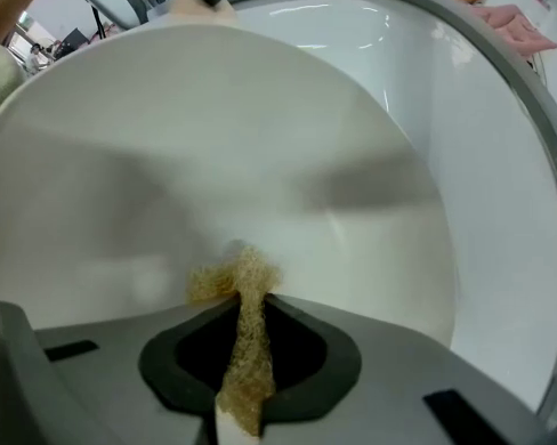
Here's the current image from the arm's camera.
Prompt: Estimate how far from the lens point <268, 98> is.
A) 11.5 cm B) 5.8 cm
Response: A)

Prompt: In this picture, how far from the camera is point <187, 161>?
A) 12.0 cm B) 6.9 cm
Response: A)

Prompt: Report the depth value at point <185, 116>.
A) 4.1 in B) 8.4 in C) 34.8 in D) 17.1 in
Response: A)

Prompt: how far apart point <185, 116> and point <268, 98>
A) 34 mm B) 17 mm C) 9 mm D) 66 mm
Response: D)

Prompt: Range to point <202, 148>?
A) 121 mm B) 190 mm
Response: A)

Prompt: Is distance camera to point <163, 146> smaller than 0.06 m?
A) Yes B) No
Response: B)

